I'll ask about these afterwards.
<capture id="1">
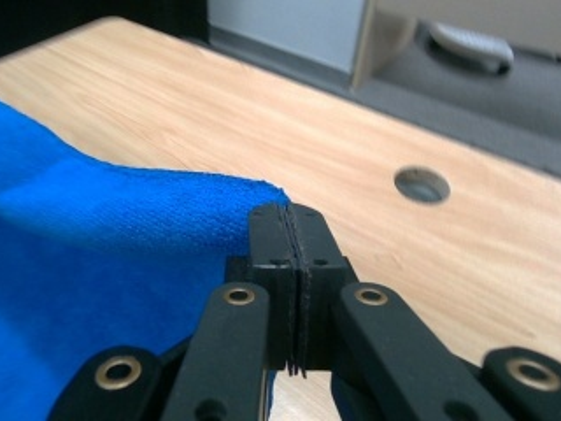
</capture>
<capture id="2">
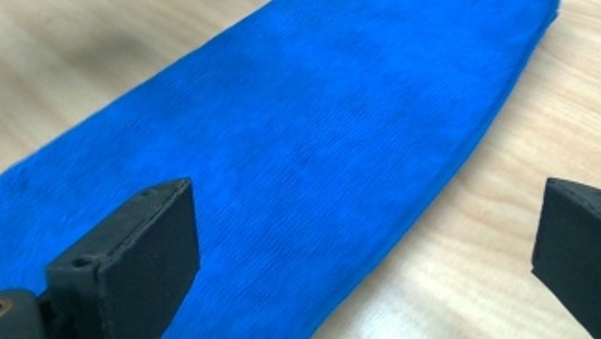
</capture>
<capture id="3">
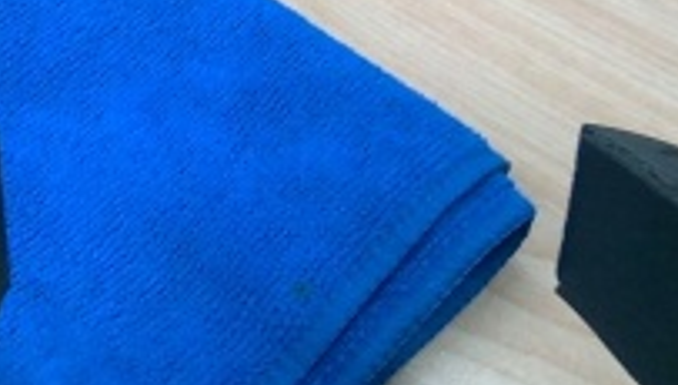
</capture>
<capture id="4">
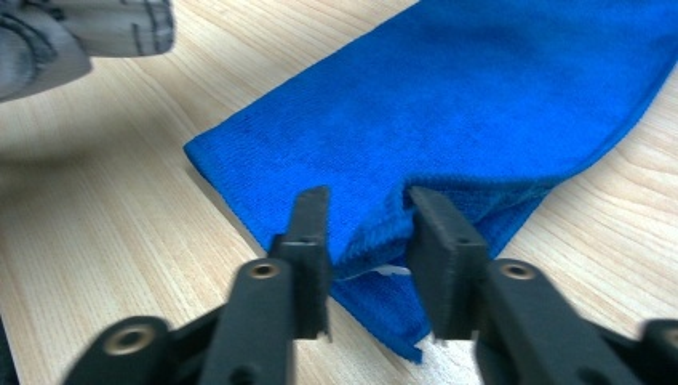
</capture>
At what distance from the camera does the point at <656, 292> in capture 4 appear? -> 129 millimetres
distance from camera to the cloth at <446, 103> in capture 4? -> 188 millimetres
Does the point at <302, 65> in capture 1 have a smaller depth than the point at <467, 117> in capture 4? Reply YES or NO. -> NO
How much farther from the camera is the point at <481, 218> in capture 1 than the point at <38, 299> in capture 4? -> 189 millimetres
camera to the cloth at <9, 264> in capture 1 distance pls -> 246 millimetres
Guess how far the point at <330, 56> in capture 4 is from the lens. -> 217 millimetres
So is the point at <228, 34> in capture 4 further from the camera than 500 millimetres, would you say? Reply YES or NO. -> NO
